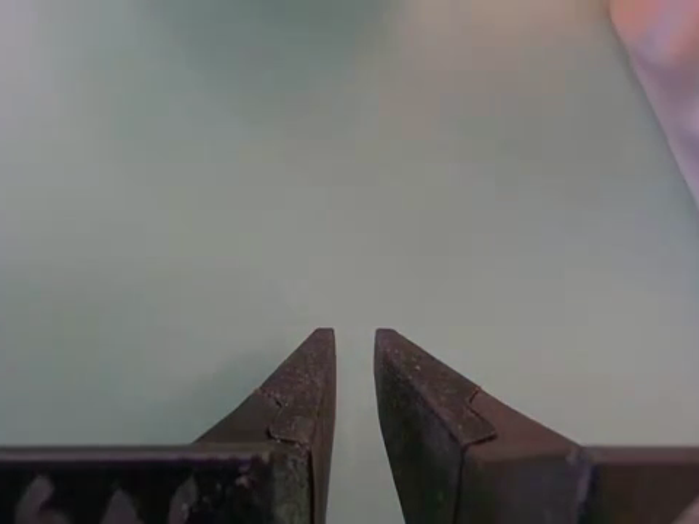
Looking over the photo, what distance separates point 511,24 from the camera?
0.249 metres

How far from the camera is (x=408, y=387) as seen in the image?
79 mm

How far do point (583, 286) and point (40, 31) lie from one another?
20.7 cm

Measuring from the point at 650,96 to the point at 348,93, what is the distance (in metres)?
0.213

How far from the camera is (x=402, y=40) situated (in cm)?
20.0

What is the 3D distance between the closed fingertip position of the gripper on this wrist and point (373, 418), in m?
0.031

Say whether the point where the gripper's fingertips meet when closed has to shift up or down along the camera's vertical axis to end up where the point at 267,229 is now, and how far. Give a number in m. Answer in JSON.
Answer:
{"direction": "up", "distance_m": 0.030}

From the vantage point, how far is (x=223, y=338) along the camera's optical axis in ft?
0.384

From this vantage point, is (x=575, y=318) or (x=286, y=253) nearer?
(x=286, y=253)

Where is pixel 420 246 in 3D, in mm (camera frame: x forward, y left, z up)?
(162, -23, 5)

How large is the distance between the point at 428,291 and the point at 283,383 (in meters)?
0.089

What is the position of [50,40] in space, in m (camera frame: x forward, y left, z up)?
(0.123, 0.082, 0.061)

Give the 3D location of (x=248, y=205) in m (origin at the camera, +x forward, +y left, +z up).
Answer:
(0.135, 0.029, 0.016)

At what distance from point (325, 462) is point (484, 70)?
199mm

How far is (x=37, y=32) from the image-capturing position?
0.399 feet

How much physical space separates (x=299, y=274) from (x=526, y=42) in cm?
19.4

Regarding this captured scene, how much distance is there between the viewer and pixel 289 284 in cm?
13.2

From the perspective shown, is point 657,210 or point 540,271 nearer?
point 540,271

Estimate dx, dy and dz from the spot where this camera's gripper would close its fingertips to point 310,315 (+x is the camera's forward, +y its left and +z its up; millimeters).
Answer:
(22, 12, 5)

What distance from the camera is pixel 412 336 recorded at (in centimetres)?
14.7

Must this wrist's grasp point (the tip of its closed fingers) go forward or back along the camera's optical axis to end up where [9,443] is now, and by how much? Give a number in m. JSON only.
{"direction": "back", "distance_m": 0.022}

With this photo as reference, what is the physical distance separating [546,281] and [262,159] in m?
0.118

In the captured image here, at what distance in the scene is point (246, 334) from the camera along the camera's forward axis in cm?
12.1

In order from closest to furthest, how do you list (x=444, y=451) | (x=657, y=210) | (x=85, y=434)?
1. (x=444, y=451)
2. (x=85, y=434)
3. (x=657, y=210)

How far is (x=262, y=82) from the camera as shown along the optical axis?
0.154 metres

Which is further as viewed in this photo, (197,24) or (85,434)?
(197,24)

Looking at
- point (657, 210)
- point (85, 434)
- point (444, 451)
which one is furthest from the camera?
point (657, 210)
